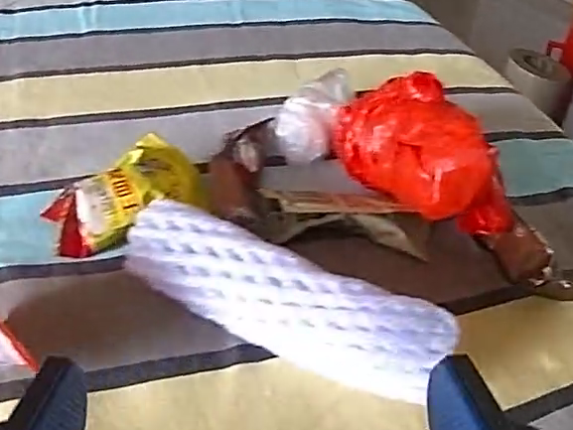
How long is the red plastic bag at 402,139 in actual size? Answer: ~3.1 inches.
